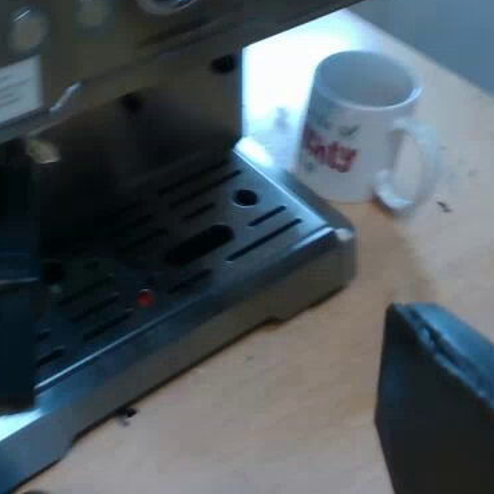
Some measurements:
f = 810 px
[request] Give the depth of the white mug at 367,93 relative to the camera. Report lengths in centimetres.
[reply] 66.1
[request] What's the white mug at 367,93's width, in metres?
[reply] 0.097
